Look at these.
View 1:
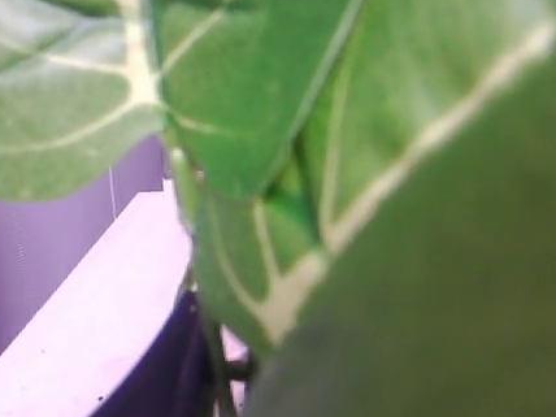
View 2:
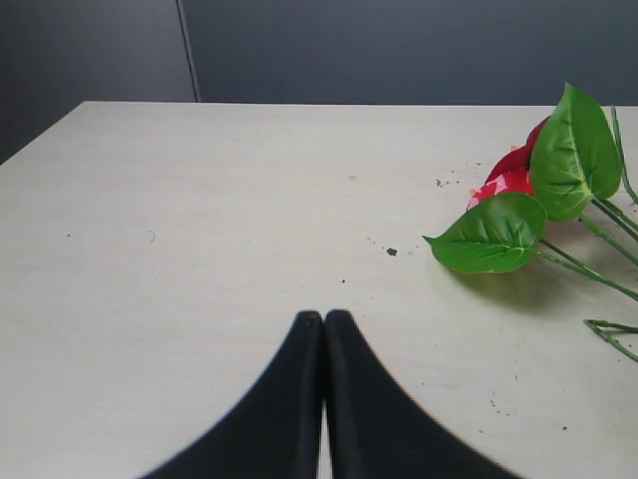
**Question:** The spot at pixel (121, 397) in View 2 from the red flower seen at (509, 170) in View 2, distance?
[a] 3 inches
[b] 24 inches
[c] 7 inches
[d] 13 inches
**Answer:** d

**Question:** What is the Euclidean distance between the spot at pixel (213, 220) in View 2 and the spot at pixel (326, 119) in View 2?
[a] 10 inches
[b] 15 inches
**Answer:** a

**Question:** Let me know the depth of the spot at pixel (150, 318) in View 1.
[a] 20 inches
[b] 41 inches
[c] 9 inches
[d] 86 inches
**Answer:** a

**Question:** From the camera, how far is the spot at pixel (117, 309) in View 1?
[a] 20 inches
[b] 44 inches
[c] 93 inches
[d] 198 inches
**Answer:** a

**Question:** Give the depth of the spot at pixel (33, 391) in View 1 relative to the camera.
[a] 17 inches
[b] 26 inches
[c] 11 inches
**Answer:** a

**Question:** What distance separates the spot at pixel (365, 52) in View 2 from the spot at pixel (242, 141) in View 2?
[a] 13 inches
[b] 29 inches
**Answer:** a

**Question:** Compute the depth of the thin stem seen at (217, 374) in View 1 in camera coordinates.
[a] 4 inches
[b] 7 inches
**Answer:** a

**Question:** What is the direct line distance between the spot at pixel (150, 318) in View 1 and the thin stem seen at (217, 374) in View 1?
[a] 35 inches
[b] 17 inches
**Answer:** b

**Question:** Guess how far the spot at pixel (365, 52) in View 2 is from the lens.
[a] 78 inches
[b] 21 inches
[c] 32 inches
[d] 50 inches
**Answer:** c

